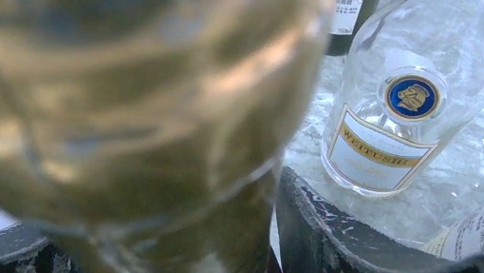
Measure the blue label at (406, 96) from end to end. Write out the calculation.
True size ≈ 2.8 cm
Opposite edges: (386, 93), (438, 101)
Size in the image = √((438 - 386)² + (101 - 93)²) = 53 px
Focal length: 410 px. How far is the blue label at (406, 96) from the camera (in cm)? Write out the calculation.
Depth = focal length × true size / size in the image = 410 × 2.8 / 53 = 21.7 cm
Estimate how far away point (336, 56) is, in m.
0.43
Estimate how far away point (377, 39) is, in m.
0.24
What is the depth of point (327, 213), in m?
0.11
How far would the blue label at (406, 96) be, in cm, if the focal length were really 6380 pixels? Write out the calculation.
Depth = focal length × true size / size in the image = 6380 × 2.8 / 53 = 337.1 cm
